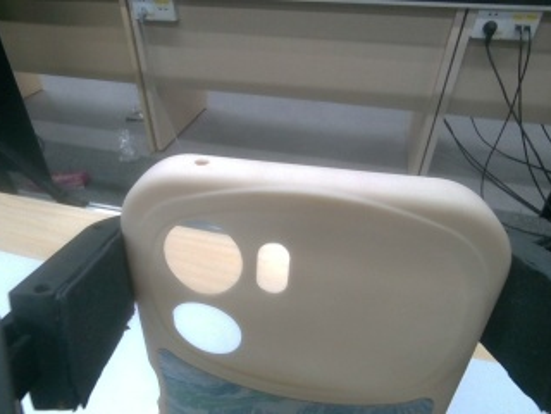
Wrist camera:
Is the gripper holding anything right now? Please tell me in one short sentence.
The gripper is holding a cream phone case between its black jaws.
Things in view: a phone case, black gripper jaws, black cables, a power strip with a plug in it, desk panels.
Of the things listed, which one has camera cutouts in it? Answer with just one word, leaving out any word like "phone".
Case
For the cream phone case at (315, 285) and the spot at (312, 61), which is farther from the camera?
The spot at (312, 61).
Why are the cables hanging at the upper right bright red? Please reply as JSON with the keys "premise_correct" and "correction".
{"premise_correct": false, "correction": "The cables hanging at the upper right are black, not red."}
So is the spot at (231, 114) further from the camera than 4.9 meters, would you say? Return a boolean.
false
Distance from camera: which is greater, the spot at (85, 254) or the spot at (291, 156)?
The spot at (291, 156), I'd say.
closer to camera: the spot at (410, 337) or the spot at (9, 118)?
The spot at (410, 337) is closest.
